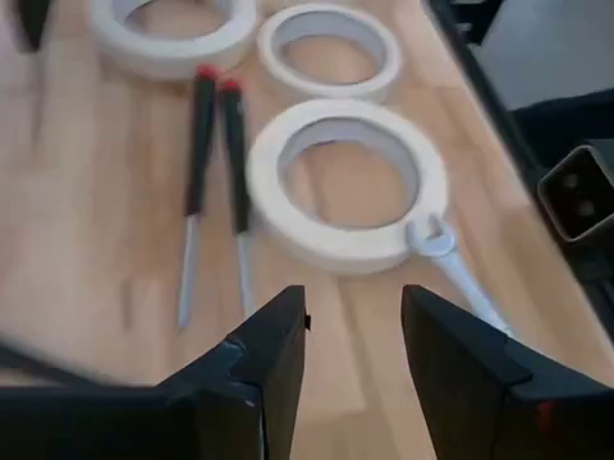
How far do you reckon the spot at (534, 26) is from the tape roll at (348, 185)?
about 76 in
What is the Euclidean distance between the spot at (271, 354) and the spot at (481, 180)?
about 9 in
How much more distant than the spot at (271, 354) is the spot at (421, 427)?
about 5 in
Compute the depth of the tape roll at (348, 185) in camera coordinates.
about 10 in
